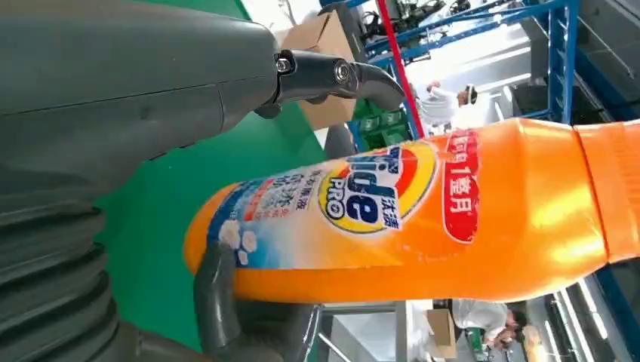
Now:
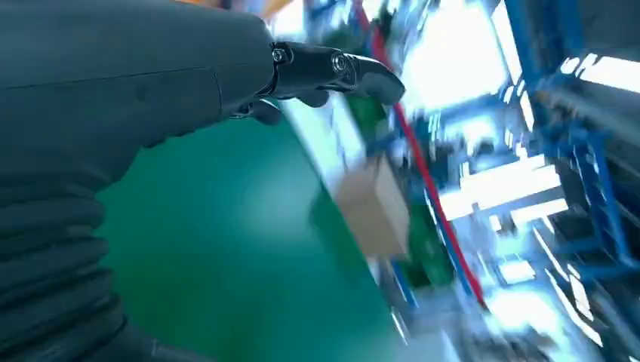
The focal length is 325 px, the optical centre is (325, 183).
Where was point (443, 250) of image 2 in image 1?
[403, 119]
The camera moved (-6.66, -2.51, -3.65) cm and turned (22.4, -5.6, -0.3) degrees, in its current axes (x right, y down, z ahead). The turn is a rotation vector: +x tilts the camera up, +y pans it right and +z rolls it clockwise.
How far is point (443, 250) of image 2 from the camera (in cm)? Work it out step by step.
In image 1: (403, 119)
Lens distortion: small
Without the rotation = (403, 119) rotated by (-22.4, 5.6, 0.3) degrees = (438, 248)
Parallax in x = 438 - 443 = -5 px, too small to triangulate
Estimated depth: about 284.8 cm
